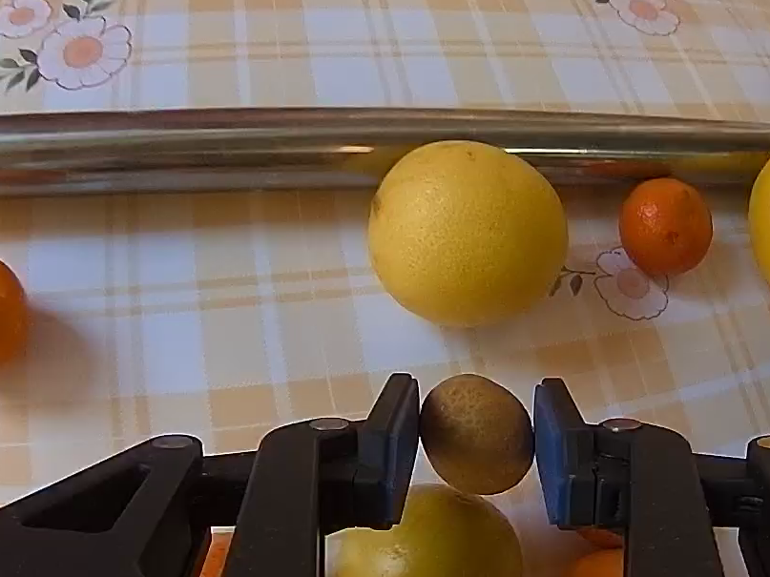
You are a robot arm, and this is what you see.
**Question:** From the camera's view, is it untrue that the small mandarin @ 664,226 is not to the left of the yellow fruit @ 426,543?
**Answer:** no

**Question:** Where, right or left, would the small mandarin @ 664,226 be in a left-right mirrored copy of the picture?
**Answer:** left

